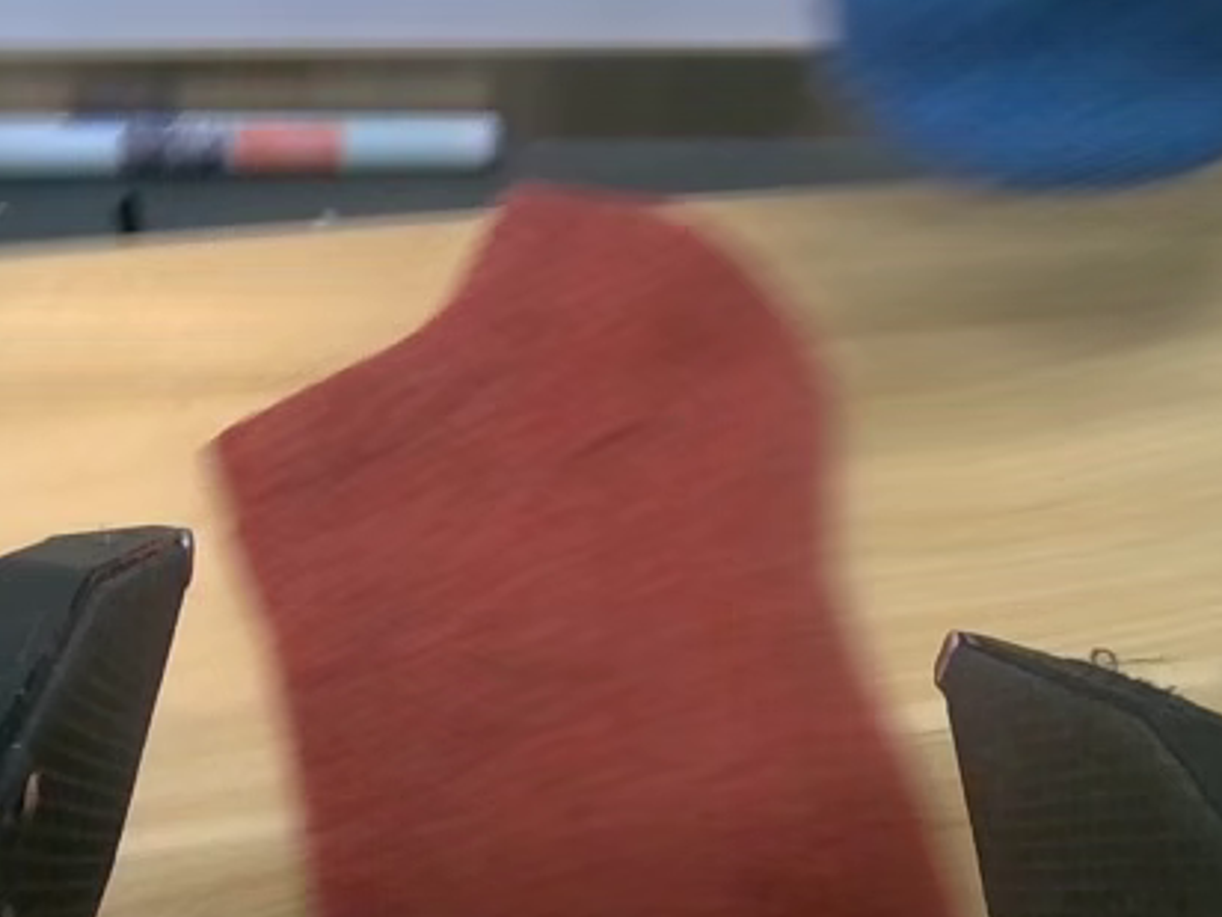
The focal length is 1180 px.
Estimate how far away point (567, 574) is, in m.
0.166
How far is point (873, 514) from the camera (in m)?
0.188
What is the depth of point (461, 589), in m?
0.165
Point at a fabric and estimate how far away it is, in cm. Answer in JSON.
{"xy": [624, 882], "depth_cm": 14.2}
